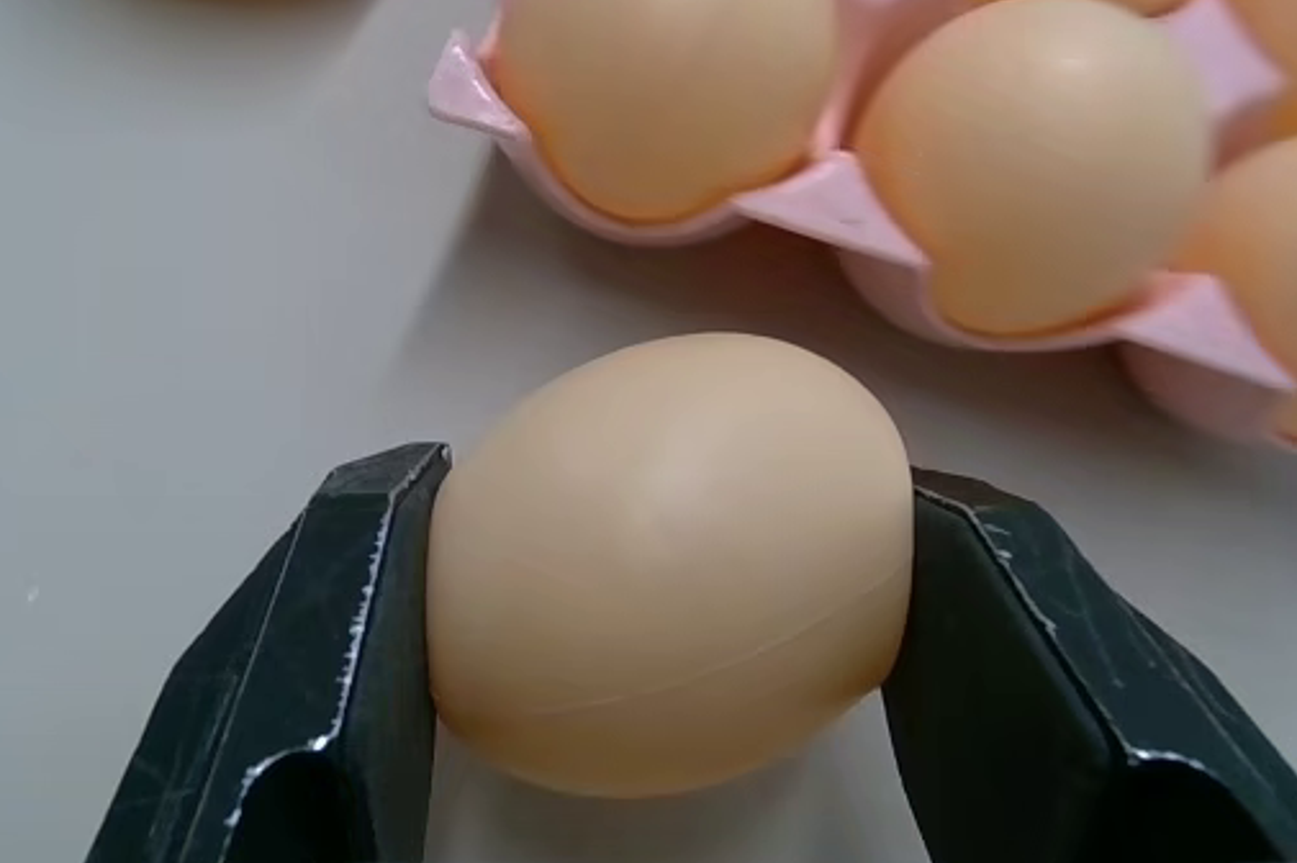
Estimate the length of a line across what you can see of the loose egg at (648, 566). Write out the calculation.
Actual size ~ 3.9 cm
Opposite edges: (430, 566), (910, 566)
Size in the image = 910 - 430 = 480 px
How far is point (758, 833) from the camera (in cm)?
9.6
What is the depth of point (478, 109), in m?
0.109
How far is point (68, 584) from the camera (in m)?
0.100
